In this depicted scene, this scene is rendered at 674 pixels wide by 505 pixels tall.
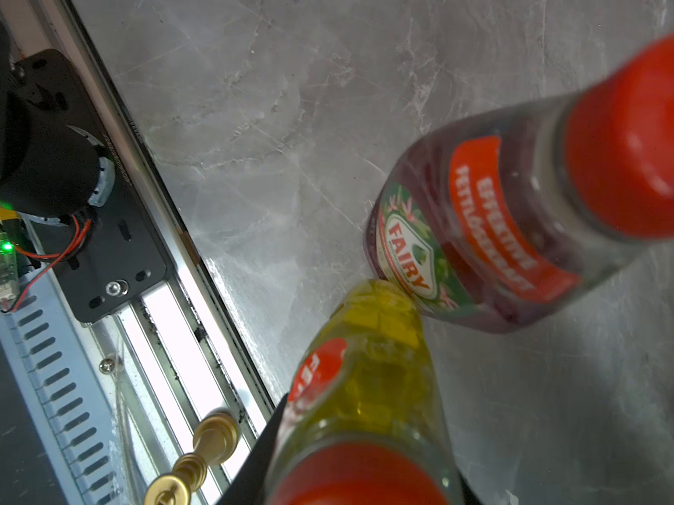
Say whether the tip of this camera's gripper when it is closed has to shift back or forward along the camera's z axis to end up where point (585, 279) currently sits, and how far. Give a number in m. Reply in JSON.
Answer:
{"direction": "back", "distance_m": 0.035}

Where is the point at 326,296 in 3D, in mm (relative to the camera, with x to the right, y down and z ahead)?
(-8, 32, 226)

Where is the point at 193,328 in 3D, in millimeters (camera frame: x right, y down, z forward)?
(-111, 54, 226)

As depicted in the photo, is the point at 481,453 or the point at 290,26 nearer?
the point at 481,453

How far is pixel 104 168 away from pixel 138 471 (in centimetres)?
20.3

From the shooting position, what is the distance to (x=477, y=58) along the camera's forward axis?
257 millimetres

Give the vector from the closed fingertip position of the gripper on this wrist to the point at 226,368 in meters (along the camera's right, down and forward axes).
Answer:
(-0.088, 0.033, 0.125)

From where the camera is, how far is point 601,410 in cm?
22.2

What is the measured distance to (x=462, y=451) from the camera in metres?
0.22

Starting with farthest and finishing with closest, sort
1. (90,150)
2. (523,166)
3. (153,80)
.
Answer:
(153,80), (90,150), (523,166)

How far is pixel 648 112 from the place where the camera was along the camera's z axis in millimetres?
35

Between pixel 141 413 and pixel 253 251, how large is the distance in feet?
0.44

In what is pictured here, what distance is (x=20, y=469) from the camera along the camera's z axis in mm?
205

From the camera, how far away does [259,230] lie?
231 millimetres

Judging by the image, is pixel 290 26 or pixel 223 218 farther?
pixel 290 26

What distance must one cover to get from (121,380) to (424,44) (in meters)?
0.36

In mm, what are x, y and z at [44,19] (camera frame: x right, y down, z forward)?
(-246, -184, 247)

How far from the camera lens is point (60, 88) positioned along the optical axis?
232 mm

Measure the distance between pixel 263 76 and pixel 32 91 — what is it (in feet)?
0.57

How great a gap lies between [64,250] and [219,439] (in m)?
0.17

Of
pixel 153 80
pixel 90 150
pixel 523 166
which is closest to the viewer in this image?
pixel 523 166

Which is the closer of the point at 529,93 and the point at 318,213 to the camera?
the point at 318,213

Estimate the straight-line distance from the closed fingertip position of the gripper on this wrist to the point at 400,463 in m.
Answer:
0.05

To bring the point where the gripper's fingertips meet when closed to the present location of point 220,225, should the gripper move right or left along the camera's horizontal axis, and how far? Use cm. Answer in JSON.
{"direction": "left", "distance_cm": 9.7}

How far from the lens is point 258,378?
221 mm

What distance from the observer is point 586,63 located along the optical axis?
260 mm

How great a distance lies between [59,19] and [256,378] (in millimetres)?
326
